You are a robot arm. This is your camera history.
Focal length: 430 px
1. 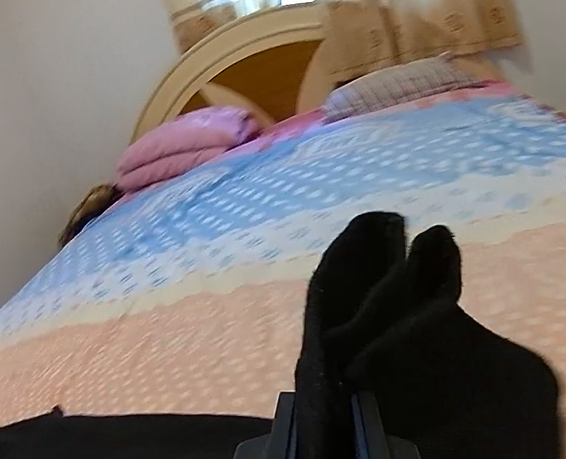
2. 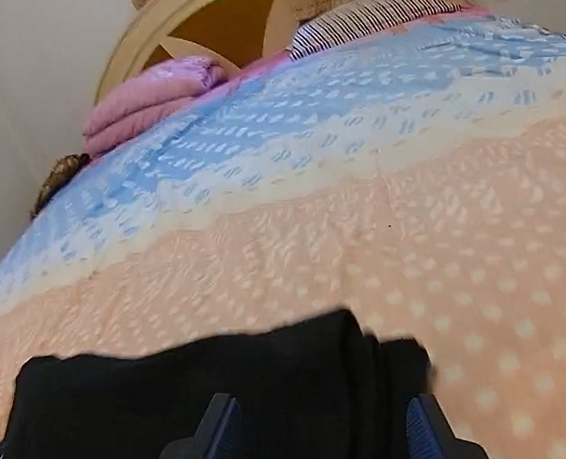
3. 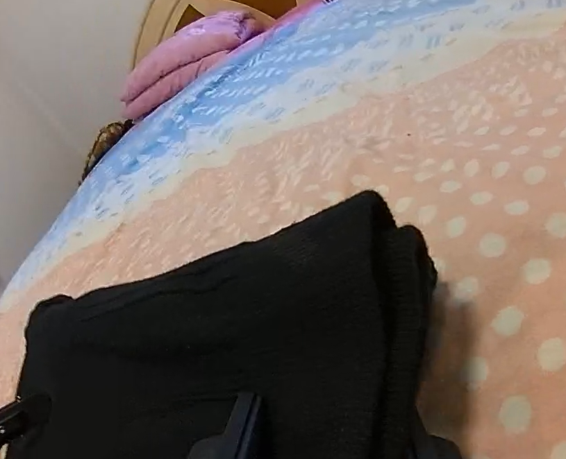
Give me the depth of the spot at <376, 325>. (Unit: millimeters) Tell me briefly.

113mm or so.

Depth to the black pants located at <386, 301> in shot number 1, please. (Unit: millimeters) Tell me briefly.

128mm or so.

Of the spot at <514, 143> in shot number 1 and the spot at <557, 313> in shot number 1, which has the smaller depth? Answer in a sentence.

The spot at <557, 313> in shot number 1 is in front.

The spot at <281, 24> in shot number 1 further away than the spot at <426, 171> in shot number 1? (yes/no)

Yes

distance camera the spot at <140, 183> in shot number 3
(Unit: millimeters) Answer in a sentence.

I'd say 675mm.

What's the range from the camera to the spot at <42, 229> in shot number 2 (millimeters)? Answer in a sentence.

It's roughly 1073mm from the lens.

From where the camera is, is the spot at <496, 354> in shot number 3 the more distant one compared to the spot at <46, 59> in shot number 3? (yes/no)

No

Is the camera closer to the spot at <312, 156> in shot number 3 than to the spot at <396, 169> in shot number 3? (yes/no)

No

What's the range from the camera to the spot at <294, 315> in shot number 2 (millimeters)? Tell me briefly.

Maybe 258mm.

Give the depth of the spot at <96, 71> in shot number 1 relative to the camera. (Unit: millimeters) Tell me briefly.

Estimated at 2066mm.

